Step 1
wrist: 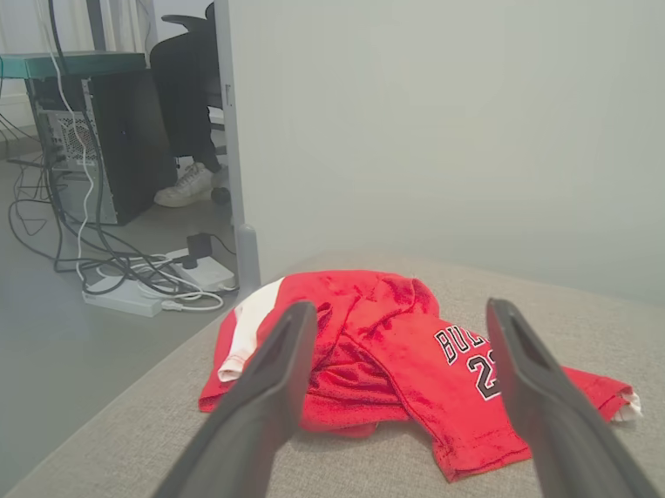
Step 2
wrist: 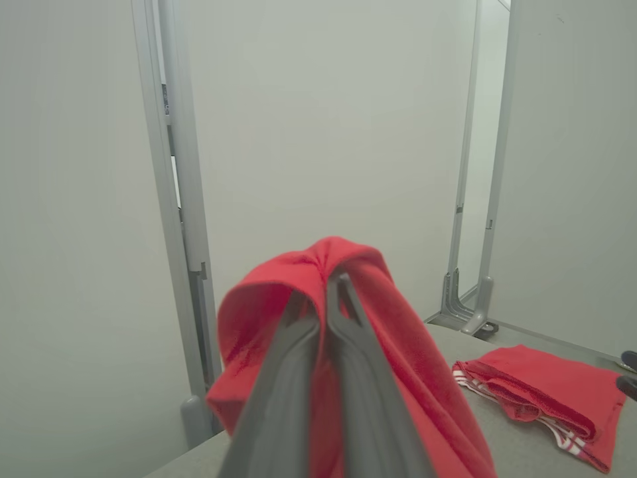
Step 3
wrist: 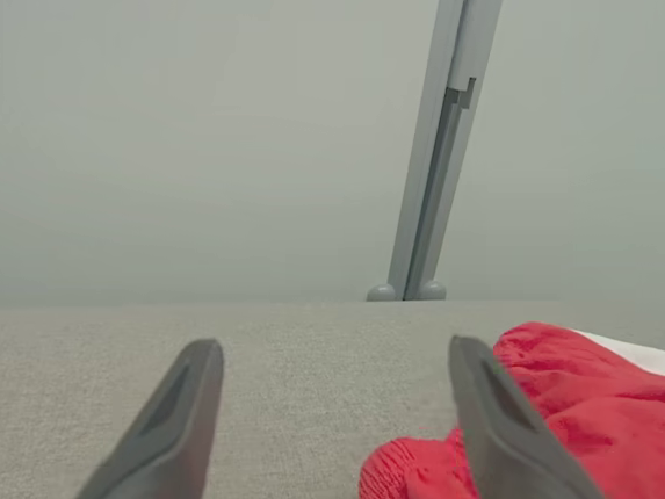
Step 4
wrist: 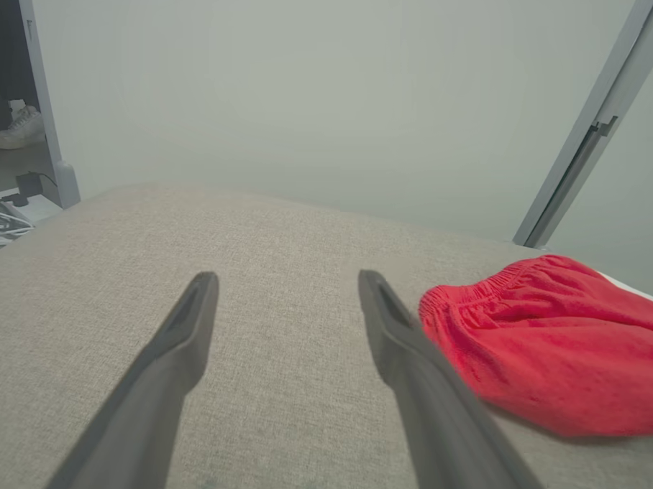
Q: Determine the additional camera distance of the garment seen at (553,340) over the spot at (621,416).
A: 1.2 inches
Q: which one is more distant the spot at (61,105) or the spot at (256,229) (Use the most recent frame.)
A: the spot at (61,105)
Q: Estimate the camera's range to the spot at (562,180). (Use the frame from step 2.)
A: 34.9 inches
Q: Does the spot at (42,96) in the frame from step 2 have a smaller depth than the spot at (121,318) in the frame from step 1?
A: yes
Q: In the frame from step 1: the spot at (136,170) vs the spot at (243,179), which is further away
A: the spot at (136,170)
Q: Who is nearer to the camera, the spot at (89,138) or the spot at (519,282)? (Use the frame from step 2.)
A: the spot at (89,138)
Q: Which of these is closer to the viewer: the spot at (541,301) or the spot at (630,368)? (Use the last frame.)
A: the spot at (630,368)
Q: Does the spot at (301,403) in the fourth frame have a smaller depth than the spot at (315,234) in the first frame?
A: yes
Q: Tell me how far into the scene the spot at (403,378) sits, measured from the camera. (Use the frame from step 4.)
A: 3.0 inches
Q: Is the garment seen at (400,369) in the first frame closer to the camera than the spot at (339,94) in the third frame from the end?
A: yes
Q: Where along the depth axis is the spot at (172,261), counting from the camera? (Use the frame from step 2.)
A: 22.5 inches
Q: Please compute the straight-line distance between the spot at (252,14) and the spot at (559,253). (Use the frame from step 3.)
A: 20.1 inches
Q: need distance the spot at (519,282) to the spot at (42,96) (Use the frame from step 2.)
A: 47.7 inches
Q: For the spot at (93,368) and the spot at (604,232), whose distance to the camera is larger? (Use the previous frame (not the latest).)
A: the spot at (604,232)
